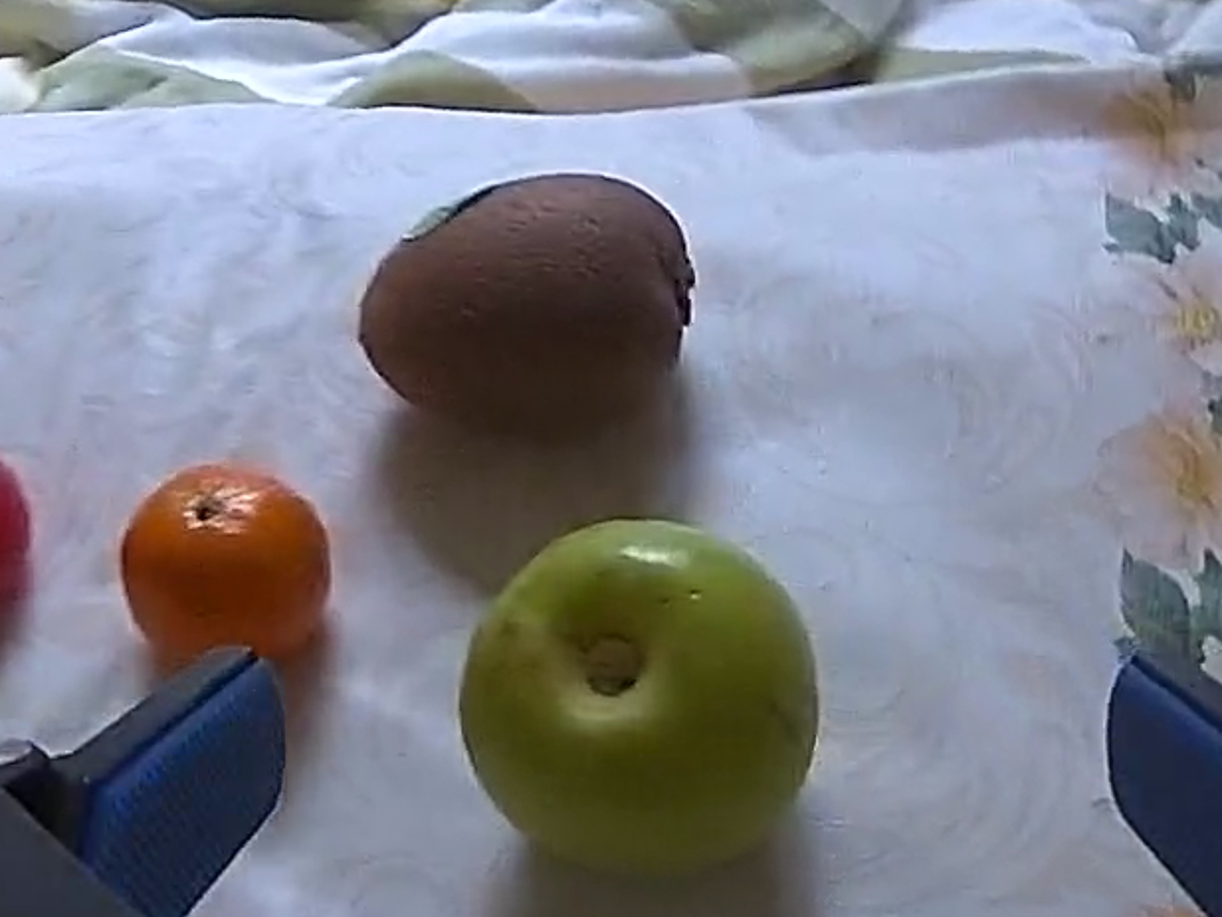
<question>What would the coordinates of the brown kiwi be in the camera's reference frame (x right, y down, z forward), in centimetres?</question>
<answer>(-2.5, -0.2, 26.0)</answer>
